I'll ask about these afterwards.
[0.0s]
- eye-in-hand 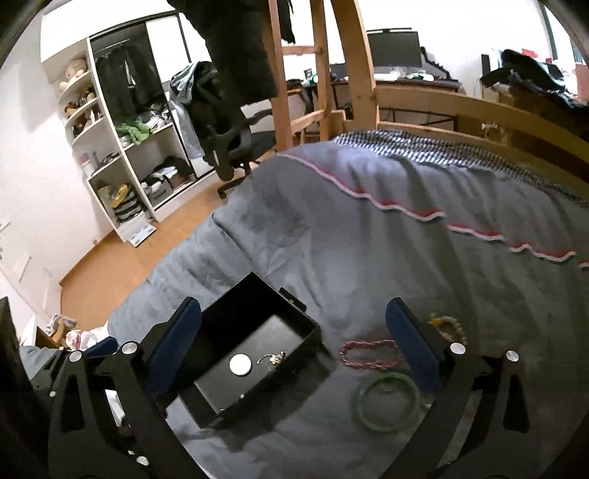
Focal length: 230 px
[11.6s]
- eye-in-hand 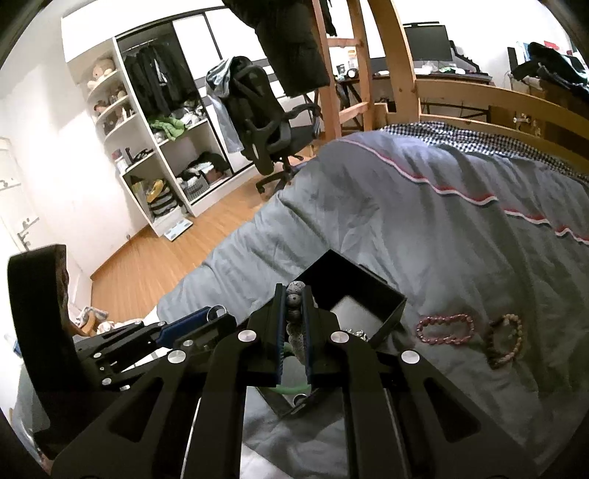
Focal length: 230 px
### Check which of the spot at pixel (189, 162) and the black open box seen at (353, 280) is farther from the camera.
the spot at pixel (189, 162)

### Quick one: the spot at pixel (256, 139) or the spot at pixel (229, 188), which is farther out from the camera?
the spot at pixel (229, 188)

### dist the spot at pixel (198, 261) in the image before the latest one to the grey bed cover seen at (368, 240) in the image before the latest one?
27.0 cm

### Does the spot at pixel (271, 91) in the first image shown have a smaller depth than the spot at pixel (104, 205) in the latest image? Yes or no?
yes

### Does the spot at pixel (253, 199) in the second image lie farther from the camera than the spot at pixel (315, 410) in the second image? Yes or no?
yes

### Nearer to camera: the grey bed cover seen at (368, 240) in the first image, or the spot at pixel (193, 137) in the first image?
the grey bed cover seen at (368, 240) in the first image

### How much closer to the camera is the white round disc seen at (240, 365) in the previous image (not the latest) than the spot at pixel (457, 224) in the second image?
3.9 cm

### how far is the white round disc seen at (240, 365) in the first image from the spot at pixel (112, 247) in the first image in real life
221.8 cm

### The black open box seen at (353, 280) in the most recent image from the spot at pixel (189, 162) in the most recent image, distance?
244.8 cm

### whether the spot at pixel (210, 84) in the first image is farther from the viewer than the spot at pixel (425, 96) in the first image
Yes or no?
yes

